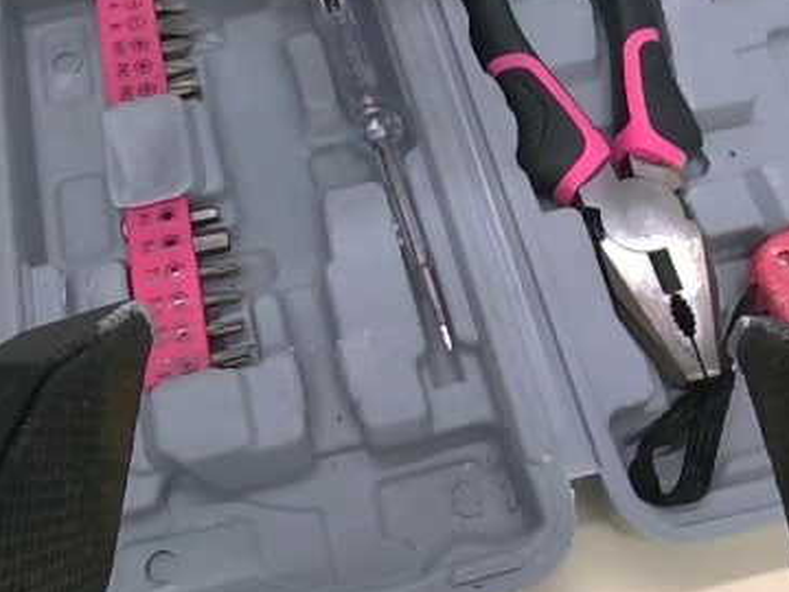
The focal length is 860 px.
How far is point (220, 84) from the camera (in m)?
0.240
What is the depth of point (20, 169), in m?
0.226
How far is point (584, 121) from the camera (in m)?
0.219
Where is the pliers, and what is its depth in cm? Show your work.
Pixel: (623, 180)
Edge pixels: (520, 165), (686, 103)
Apparent span = √((686 - 520)² + (165 - 103)²) = 177 px
Physical span ≈ 4.8 cm
Depth = focal length · physical span / apparent span = 860 · 4.8 / 177 = 23.3 cm
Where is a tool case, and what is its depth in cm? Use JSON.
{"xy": [364, 479], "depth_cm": 19.7}
